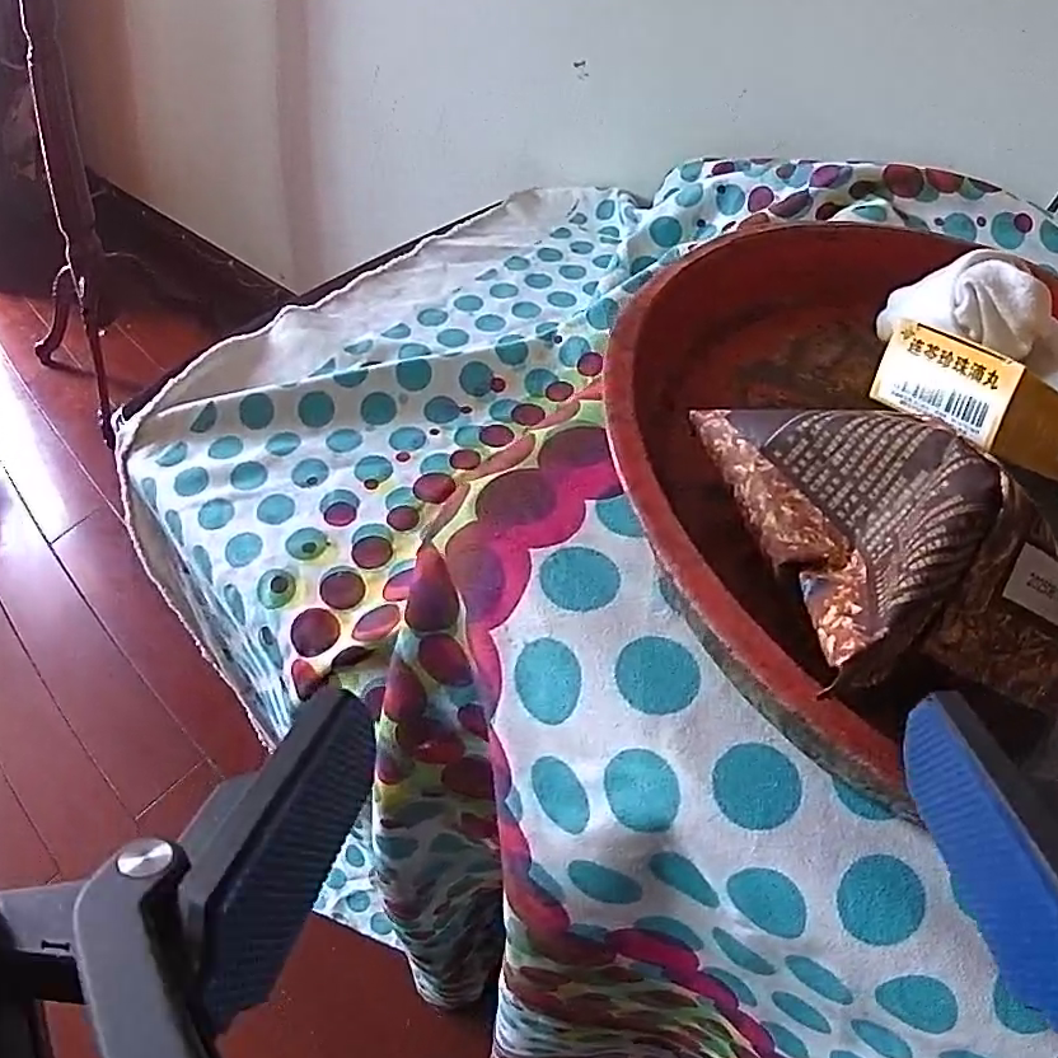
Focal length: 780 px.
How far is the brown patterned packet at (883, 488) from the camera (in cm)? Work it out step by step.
Physical size ~ 6.1 cm
Opposite edges: (766, 558), (962, 442)
Size in the image = sqrt((962 - 766)**2 + (558 - 442)**2) = 228 px
Depth = focal length * physical size / size in the image = 780 * 6.1 / 228 = 20.9 cm
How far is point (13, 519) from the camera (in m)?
0.92
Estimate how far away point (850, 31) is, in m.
0.52
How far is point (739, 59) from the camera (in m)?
0.59
